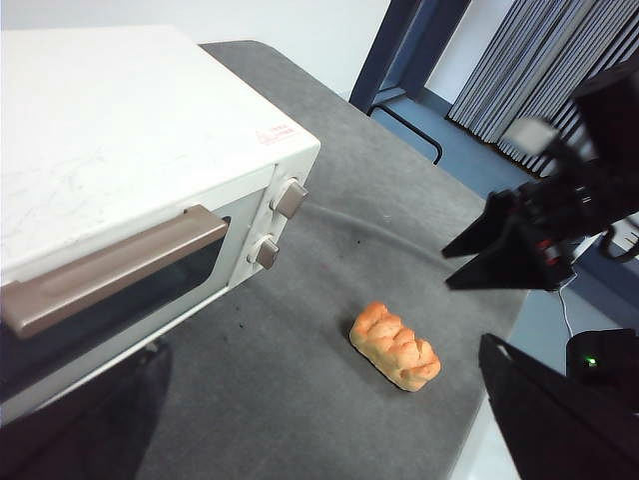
Is the orange bread at (394, 346) at a shallower depth than the spot at (132, 94)? (Y/N)
N
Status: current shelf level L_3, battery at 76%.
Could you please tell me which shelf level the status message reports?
The status message reports shelf level L_3.
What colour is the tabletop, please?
Dark grey.
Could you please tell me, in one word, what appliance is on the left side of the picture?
Oven.
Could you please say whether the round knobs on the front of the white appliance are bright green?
No, they're brownish-grey and squarish.
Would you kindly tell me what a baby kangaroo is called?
A baby kangaroo is called a joey.
